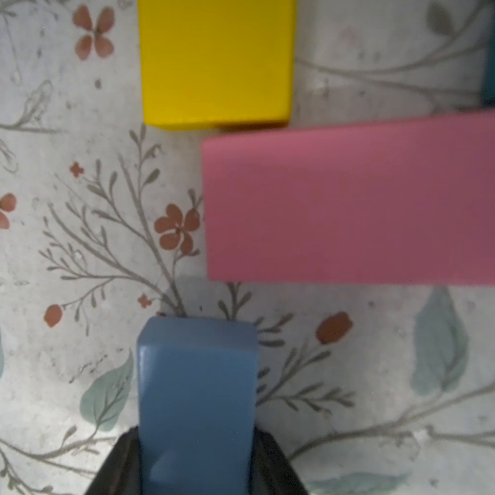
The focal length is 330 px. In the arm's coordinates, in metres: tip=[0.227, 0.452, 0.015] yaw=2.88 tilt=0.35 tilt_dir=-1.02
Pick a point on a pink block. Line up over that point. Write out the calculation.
Pink block: pixel (417, 200)
Going straight down, the gripper lands at: (202, 450)
Offset right in the picture ≈ 0.043 m
Offset up in the picture ≈ 0.068 m
Picture right, in the arm's axes = (cos(yaw), sin(yaw)) = (cos(2.88), sin(2.88)) = (-0.966, 0.259)
Picture up, in the arm's axes = (-sin(yaw), cos(yaw)) = (-0.259, -0.966)
Move = offset right × picture right + offset up × picture up = 0.043 × (-0.966, 0.259) + 0.068 × (-0.259, -0.966) = (-0.059, -0.055) m
New position = tip + move = (0.227, 0.452) + (-0.059, -0.055) = (0.168, 0.397) m
Distance to move = √((-0.059)² + (-0.055)²) = 0.081 m
Lined up before the move (within 0.02 m)? 0.081 ≥ 0.02, so no
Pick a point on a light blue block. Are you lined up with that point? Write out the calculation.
Light blue block: pixel (196, 357)
Going straight down, the gripper lands at: (202, 450)
Offset right in the picture ≈ 0.001 m
Offset up in the picture ≈ 0.032 m
Picture right, in the arm's axes = (cos(yaw), sin(yaw)) = (cos(2.88), sin(2.88)) = (-0.966, 0.259)
Picture up, in the arm's axes = (-sin(yaw), cos(yaw)) = (-0.259, -0.966)
Move = offset right × picture right + offset up × picture up = 0.001 × (-0.966, 0.259) + 0.032 × (-0.259, -0.966) = (-0.009, -0.031) m
New position = tip + move = (0.227, 0.452) + (-0.009, -0.031) = (0.218, 0.421) m
Distance to move = √((-0.009)² + (-0.031)²) = 0.032 m
Lined up (within 0.02 m)? 0.032 ≥ 0.02, so no
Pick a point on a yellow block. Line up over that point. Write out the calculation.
Yellow block: pixel (215, 23)
Going straight down, the gripper lands at: (202, 450)
Offset right in the picture ≈ 0.005 m
Offset up in the picture ≈ 0.098 m
Picture right, in the arm's axes = (cos(yaw), sin(yaw)) = (cos(2.88), sin(2.88)) = (-0.966, 0.259)
Picture up, in the arm's axes = (-sin(yaw), cos(yaw)) = (-0.259, -0.966)
Move = offset right × picture right + offset up × picture up = 0.005 × (-0.966, 0.259) + 0.098 × (-0.259, -0.966) = (-0.030, -0.093) m
New position = tip + move = (0.227, 0.452) + (-0.030, -0.093) = (0.197, 0.359) m
Distance to move = √((-0.030)² + (-0.093)²) = 0.098 m
Lined up before the move (within 0.02 m)? 0.098 ≥ 0.02, so no
